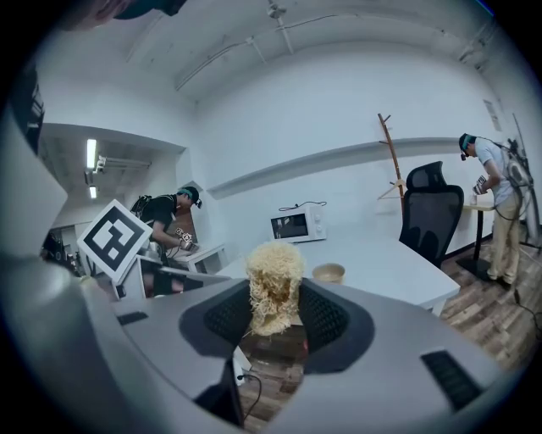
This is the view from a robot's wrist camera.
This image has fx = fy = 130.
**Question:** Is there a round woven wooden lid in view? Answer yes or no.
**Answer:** no

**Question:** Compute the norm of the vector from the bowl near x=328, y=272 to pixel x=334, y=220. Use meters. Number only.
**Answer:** 0.92

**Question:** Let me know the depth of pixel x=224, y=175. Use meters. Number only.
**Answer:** 1.52

